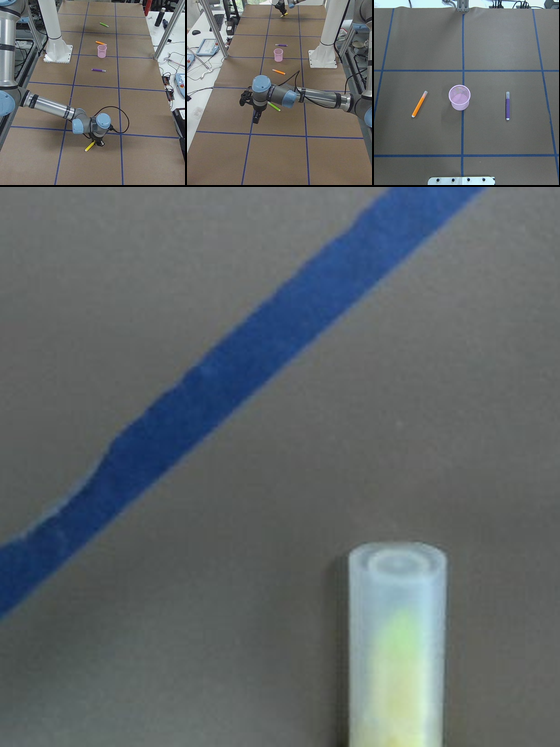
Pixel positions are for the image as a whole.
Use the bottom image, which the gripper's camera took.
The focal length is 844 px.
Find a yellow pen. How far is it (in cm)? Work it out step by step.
Pixel: (392, 669)
Edges: (348, 673), (443, 673)
Apparent size = 443 - 348 = 95 px
Physical size ≈ 1.6 cm
Depth = focal length × physical size / apparent size = 844 × 1.6 / 95 = 14.2 cm
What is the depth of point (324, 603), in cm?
14.6
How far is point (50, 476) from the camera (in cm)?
14.4
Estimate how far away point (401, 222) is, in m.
0.133
